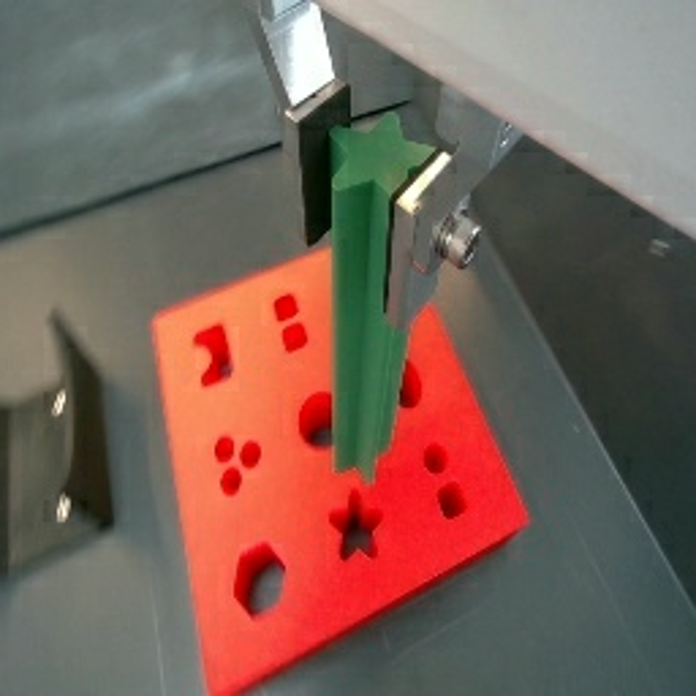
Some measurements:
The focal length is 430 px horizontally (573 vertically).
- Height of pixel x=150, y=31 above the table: 9.5 centimetres
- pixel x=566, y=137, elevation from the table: 30.9 centimetres
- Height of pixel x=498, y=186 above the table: 4.1 centimetres
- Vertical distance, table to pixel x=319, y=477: 4.9 centimetres
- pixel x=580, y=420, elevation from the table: 0.0 centimetres
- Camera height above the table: 35.3 centimetres
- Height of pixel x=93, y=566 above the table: 0.0 centimetres
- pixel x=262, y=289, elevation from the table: 4.9 centimetres
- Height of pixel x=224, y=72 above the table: 5.9 centimetres
